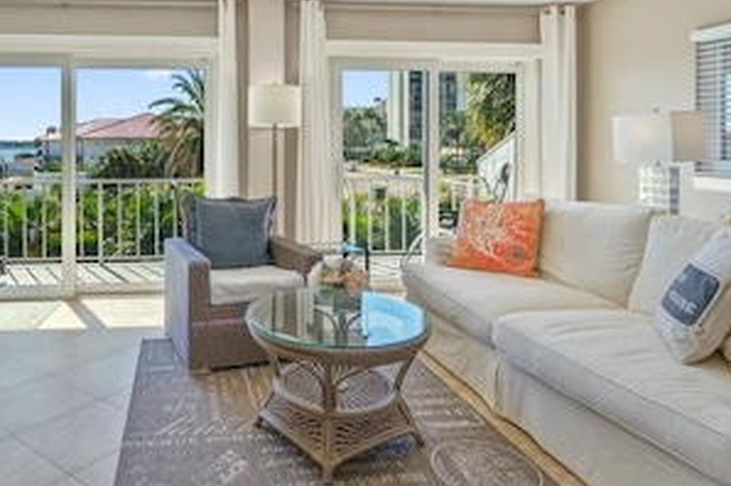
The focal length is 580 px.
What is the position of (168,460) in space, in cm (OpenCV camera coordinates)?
(-79, 82, 230)

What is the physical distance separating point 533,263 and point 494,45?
2.15 m

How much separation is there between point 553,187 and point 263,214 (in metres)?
2.64

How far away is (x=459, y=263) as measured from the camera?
3.64 m

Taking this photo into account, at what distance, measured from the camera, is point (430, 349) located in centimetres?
356

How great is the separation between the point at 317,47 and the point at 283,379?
2730 mm

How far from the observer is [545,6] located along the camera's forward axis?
194 inches

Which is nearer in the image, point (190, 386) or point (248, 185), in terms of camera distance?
point (190, 386)

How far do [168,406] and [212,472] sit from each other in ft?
1.96

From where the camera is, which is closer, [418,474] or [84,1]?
[418,474]

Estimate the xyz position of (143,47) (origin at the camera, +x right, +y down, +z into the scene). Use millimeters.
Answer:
(-1712, -1493, 4048)

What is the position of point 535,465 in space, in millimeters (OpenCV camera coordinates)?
(594, 808, 2550)

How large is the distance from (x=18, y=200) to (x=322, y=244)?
8.16ft

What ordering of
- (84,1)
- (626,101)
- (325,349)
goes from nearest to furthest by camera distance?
(325,349) → (84,1) → (626,101)

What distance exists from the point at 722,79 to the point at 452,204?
6.76 feet

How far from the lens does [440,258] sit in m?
3.67

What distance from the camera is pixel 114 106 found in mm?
4201

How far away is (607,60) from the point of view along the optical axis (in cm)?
489

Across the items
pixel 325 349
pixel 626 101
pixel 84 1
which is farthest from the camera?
pixel 626 101

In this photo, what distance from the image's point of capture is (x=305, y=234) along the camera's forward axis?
4.55 m

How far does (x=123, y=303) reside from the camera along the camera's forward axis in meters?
4.27

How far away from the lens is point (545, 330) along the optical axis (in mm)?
2610

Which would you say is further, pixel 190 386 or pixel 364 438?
pixel 190 386
